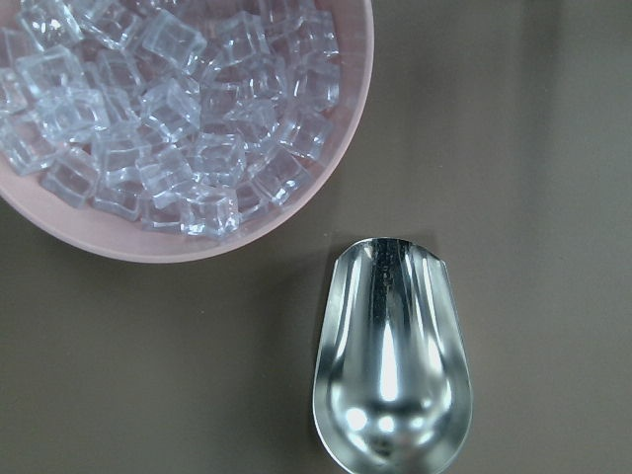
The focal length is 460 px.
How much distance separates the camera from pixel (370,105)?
30.2 cm.

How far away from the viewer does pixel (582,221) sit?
30.8 cm.

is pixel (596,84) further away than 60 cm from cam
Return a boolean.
False

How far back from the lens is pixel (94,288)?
31.4 cm.

